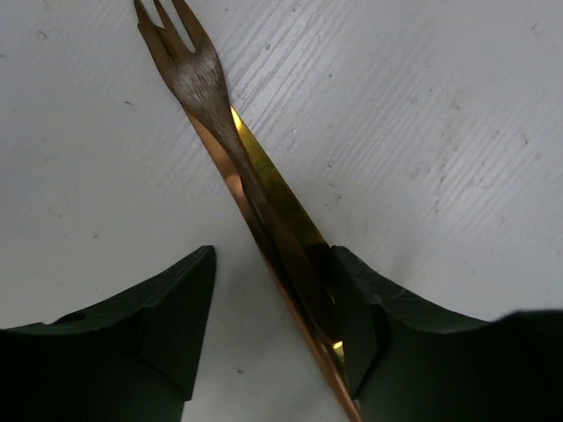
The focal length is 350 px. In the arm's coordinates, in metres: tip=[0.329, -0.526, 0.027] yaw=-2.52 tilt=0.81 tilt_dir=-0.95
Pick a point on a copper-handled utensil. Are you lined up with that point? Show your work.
Copper-handled utensil: pixel (294, 250)
Spot straight below the gripper: (270, 252)
Offset right in the image ≈ 0.011 m
Offset up in the image ≈ 0.001 m
Image right, in the arm's axes = (cos(yaw), sin(yaw)) = (cos(-2.52), sin(-2.52)) = (-0.813, -0.582)
Image up, in the arm's axes = (-sin(yaw), cos(yaw)) = (0.582, -0.813)
Move = offset right · image right + offset up · image up = 0.011 · (-0.813, -0.582) + 0.001 · (0.582, -0.813) = (-0.008, -0.007) m
Goal = tip + move = (0.329, -0.526) + (-0.008, -0.007) = (0.321, -0.533) m
Distance to move = √((-0.008)² + (-0.007)²) = 0.011 m
Lined up (within 0.02 m)? 0.011 < 0.02, so yes
